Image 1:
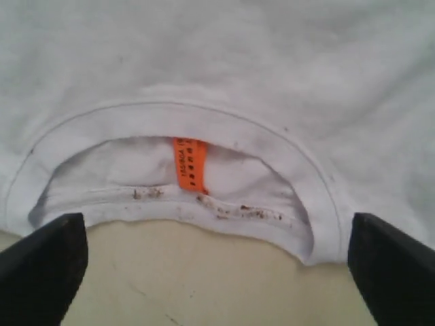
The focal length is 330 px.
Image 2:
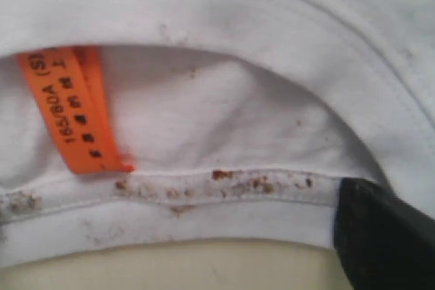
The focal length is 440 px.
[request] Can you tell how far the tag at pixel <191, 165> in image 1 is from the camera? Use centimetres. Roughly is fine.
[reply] 19 cm.
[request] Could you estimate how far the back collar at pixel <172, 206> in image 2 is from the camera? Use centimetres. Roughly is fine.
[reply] 12 cm.
